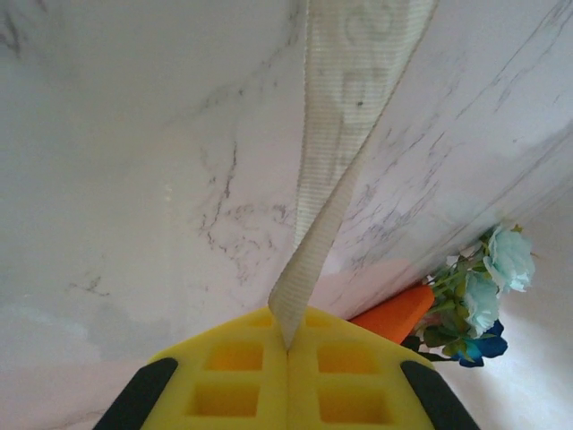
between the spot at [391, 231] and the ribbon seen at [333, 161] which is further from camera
The spot at [391, 231]
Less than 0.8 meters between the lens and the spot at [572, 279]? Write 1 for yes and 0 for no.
1
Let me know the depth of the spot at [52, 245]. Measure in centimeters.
8.0 centimeters
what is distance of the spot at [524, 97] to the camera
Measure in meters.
0.144 meters
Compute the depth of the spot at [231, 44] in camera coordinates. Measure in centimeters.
6.4 centimeters
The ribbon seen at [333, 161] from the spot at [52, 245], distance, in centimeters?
6.7 centimeters
